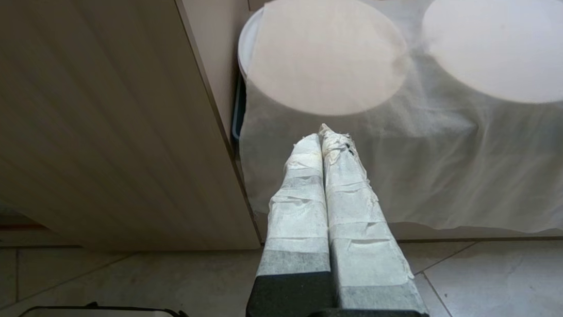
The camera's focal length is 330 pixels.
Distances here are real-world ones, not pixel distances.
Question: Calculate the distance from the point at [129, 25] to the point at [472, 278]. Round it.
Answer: Around 83 centimetres.

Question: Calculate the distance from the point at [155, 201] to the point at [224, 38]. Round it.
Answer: Around 29 centimetres.

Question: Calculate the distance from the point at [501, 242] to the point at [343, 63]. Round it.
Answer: Around 65 centimetres.

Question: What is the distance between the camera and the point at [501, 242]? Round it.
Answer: The camera is 78 centimetres from the point at [501, 242].

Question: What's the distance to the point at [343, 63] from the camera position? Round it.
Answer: Approximately 46 centimetres.

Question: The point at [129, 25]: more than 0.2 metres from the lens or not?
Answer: yep

